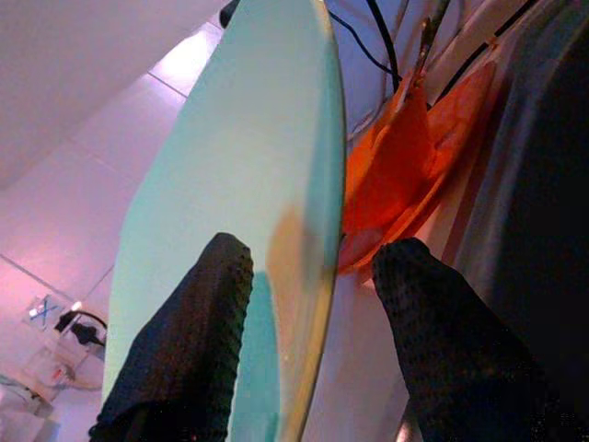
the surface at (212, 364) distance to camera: 63 millimeters
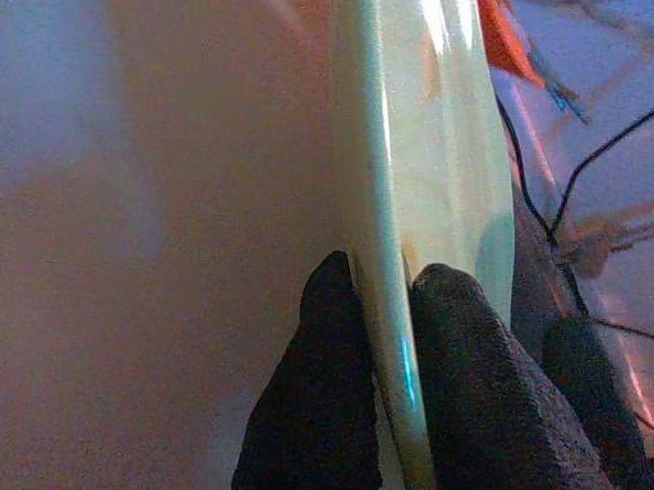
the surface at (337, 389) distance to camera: 63 millimeters
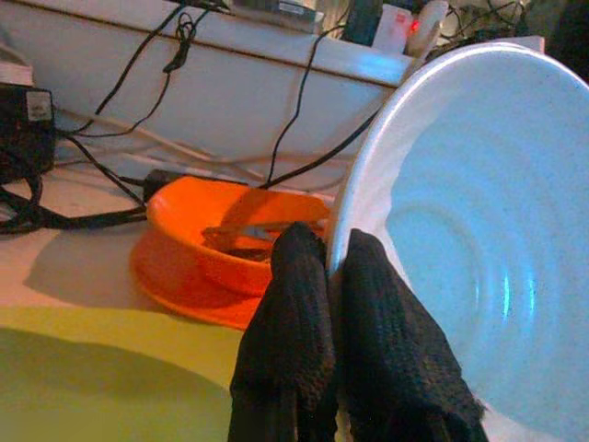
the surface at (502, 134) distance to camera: 142 millimeters
